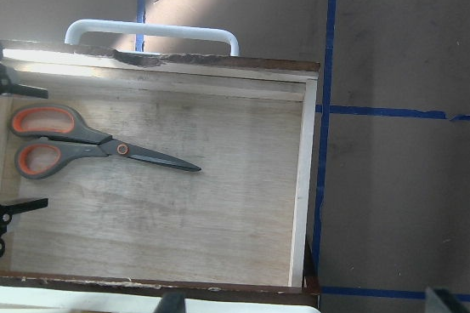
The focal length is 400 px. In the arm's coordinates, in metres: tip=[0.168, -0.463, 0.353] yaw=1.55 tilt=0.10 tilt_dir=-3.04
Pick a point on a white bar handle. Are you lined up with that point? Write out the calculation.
White bar handle: pixel (80, 26)
Going straight down, the gripper lands at: (291, 216)
Error right in the image ≈ -0.194 m
Error up in the image ≈ 0.180 m
Image right, in the arm's axes = (cos(yaw), sin(yaw)) = (cos(1.55), sin(1.55)) = (0.021, 1.000)
Image up, in the arm's axes = (-sin(yaw), cos(yaw)) = (-1.000, 0.021)
Move = error right × image right + error up × image up = -0.194 × (0.021, 1.000) + 0.180 × (-1.000, 0.021) = (-0.184, -0.190) m
Target = tip + move = (0.168, -0.463) + (-0.184, -0.190) = (-0.016, -0.653) m
Length of the move = √((-0.184)² + (-0.190)²) = 0.264 m
Lined up (within 0.02 m)? 0.264 ≥ 0.02, so no
